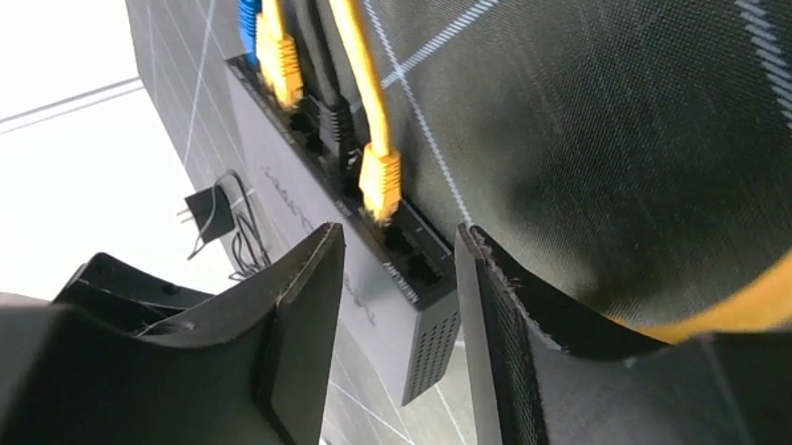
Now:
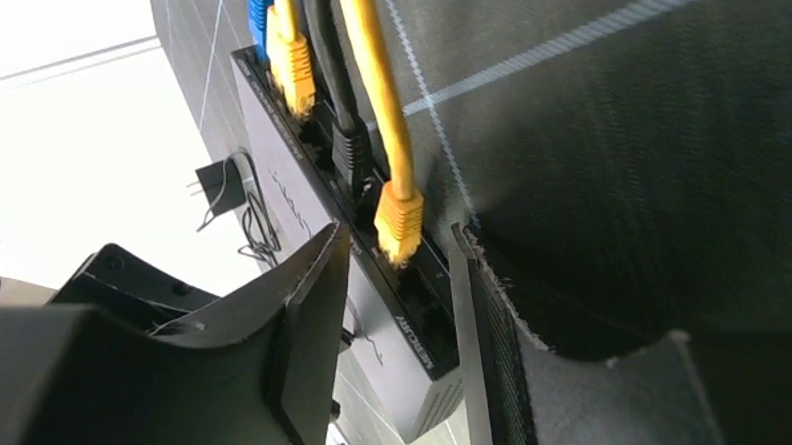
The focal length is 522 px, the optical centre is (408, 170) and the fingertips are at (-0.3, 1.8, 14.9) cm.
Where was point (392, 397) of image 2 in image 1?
[383, 352]
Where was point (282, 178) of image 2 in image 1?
[275, 171]
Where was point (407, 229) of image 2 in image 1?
[388, 183]
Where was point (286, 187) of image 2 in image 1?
[279, 179]
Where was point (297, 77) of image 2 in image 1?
[286, 72]
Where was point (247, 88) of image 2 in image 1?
[241, 90]
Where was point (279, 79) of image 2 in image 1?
[269, 77]
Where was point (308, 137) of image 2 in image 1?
[298, 126]
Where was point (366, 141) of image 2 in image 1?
[349, 120]
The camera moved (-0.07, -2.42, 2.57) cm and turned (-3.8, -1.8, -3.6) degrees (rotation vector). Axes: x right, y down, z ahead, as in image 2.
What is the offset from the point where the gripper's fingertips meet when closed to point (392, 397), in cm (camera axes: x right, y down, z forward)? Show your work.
In image 1: (383, 352)
Lens distortion: small
Corrected for the turn = (383, 352) rotated by (3.8, 1.8, 3.6) degrees = (390, 312)
Disparity in y = 312 - 397 = -85 px
Pixels from centre = 312 - 170 = 142 px
Depth = (focal length * move down - pixels from centre * move ahead) / disparity = (522 * (-2.42) - 142 * 2.57) / (-85) = (-1263.24 - 364.94) / (-85) = -1628.18 / (-85) = 19.2 cm
Right of the camera = (x - centre x) * depth / focal length = (392 - 408) * 19.2 / 522 = -0.6 cm
Down from the camera = (y - centre y) * depth / focal length = (397 - 170) * 19.2 / 522 = 8.3 cm
Offset = (right, down, depth) - fingertips = (-0.6, 8.3, 19.2) - (-0.3, 1.8, 14.9) = (-0.3, 6.5, 4.3) cm
Between the fingers? no
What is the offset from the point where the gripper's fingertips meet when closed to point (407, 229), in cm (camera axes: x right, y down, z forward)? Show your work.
In image 1: (388, 183)
Lens distortion: small
Corrected for the turn = (388, 183) rotated by (3.8, 1.8, 3.6) degrees = (405, 148)
Disparity in y = 148 - 229 = -81 px
Pixels from centre = 148 - 170 = -22 px
Depth = (focal length * move down - pixels from centre * move ahead) / disparity = (522 * (-2.42) - (-22) * 2.57) / (-81) = (-1263.24 - (-56.54)) / (-81) = -1206.7 / (-81) = 14.9 cm
Right of the camera = (x - centre x) * depth / focal length = (407 - 408) * 14.9 / 522 = 0.0 cm
Down from the camera = (y - centre y) * depth / focal length = (229 - 170) * 14.9 / 522 = 1.7 cm
Offset = (right, down, depth) - fingertips = (0.0, 1.7, 14.9) - (-0.3, 1.8, 14.9) = (0.3, -0.1, 0.0) cm
Between the fingers? yes
